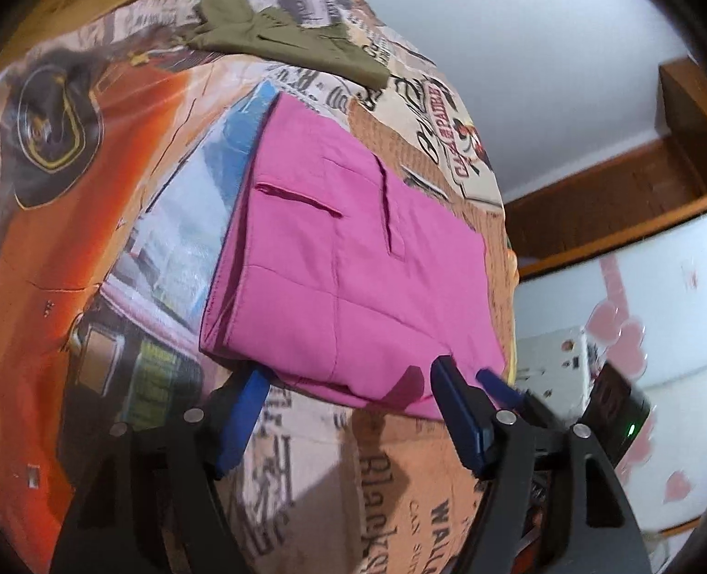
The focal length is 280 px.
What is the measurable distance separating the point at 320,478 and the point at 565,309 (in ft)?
4.834

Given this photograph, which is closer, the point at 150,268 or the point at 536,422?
the point at 150,268

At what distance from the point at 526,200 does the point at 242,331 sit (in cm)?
257.4

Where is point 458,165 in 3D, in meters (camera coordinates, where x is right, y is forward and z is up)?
(0.207, 0.496, 0.241)

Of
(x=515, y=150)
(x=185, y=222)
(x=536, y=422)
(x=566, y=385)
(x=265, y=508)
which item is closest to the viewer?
(x=265, y=508)

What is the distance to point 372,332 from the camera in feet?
0.411

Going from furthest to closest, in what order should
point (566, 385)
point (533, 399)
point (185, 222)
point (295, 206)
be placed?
point (566, 385), point (533, 399), point (295, 206), point (185, 222)

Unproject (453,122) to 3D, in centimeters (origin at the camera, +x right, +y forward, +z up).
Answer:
(22.5, 52.7, 36.9)

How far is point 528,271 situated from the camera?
130.5 centimetres

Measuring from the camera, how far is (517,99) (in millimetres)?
1278

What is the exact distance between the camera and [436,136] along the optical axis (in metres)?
0.449

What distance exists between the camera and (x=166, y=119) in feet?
0.480

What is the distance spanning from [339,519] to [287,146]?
0.601 feet

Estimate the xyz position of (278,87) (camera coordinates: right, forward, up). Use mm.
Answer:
(-70, 213, 190)

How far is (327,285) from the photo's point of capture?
12.1 centimetres

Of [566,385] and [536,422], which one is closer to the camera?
[536,422]

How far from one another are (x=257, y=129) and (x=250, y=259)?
122mm

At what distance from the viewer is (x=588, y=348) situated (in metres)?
0.762

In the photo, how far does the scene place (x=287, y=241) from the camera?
117 mm

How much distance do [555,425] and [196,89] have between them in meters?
0.425

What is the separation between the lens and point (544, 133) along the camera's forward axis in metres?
1.476

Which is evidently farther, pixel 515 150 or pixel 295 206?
pixel 515 150

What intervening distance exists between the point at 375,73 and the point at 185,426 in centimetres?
42.2
